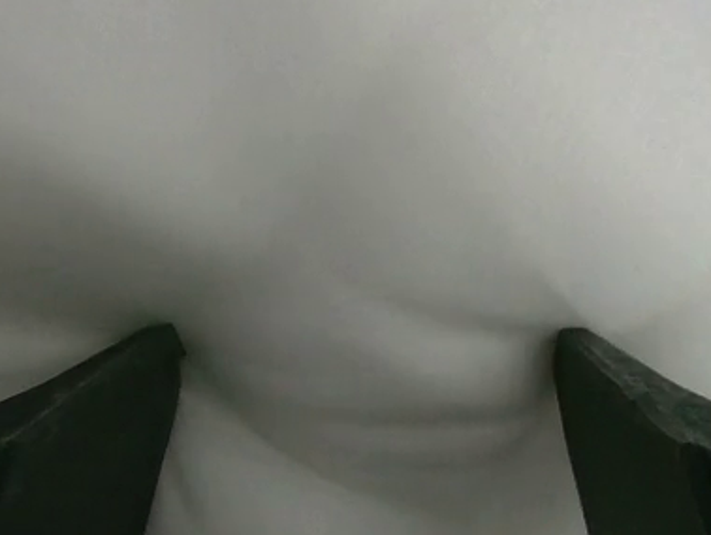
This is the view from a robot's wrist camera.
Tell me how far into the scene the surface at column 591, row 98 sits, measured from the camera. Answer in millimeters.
137 mm
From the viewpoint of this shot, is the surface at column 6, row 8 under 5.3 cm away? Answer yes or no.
No
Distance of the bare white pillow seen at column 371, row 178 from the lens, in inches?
5.1 in
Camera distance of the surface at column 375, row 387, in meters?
0.135 m
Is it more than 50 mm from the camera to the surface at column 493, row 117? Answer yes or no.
Yes
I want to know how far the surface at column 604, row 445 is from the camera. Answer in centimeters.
11.8 cm
